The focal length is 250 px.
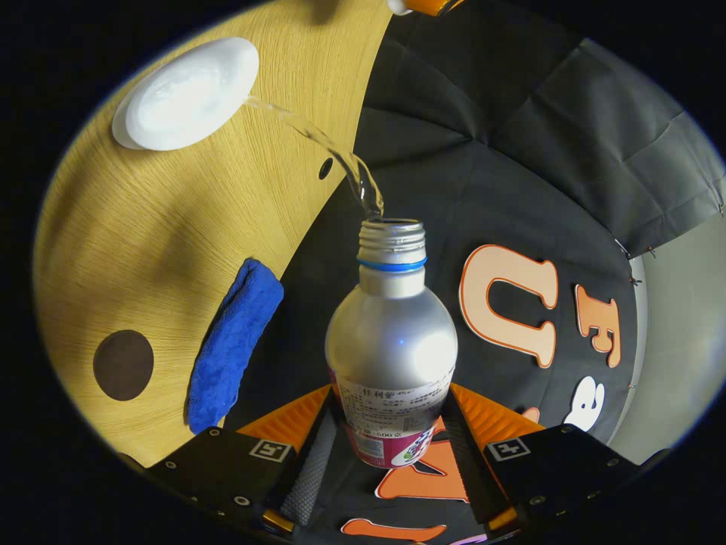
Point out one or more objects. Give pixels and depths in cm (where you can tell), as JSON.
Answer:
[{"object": "folded blue towel", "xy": [234, 344], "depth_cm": 32.3}, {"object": "white porcelain teacup", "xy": [192, 91]}, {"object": "round dark brown coaster", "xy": [122, 365]}]

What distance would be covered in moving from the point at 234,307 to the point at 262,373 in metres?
0.17

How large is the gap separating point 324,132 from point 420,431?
492 millimetres

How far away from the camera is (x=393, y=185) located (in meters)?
0.56

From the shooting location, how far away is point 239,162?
237 mm

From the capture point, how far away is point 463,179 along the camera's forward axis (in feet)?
1.83

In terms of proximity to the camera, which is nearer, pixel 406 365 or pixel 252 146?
pixel 406 365

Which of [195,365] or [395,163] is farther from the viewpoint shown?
[395,163]

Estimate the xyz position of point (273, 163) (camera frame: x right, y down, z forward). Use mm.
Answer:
(-135, -179, 306)

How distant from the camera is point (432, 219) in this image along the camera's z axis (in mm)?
525

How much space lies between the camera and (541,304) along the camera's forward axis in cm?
46.1

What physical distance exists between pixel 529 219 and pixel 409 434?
0.68m

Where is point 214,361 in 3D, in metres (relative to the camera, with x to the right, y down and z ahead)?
(-0.214, 0.137, 0.274)

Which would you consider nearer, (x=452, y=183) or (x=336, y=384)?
(x=336, y=384)

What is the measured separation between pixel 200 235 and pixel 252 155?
130mm

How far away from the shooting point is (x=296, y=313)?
0.43 m

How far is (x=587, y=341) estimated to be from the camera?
17.26 inches

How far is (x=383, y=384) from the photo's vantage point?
0.09 m
